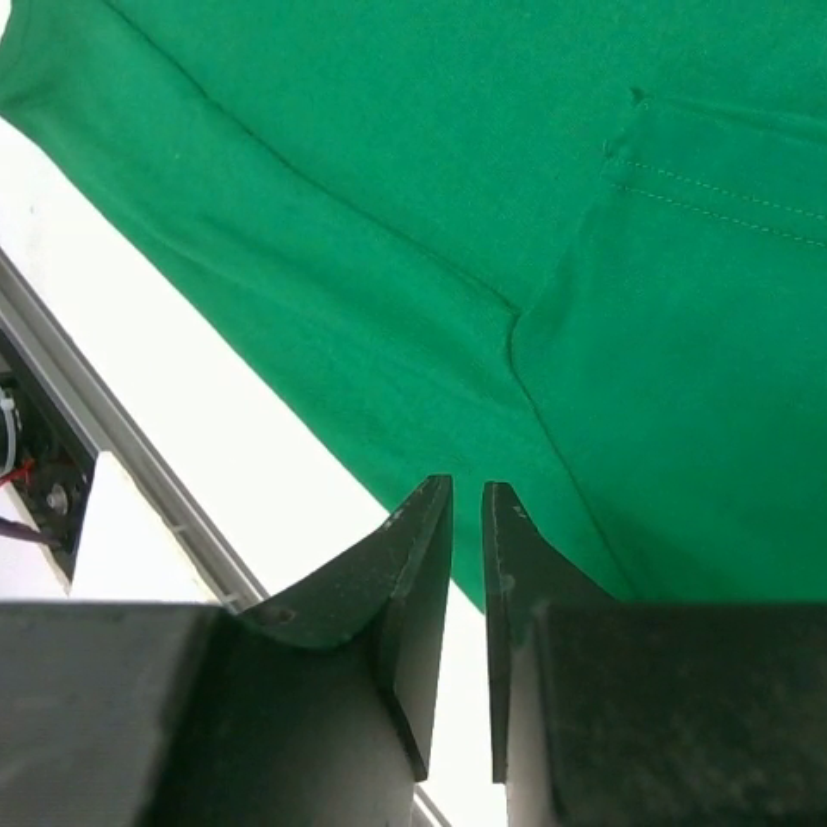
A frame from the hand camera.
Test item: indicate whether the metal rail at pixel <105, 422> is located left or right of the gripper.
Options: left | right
left
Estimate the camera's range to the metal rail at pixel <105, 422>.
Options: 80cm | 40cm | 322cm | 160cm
40cm
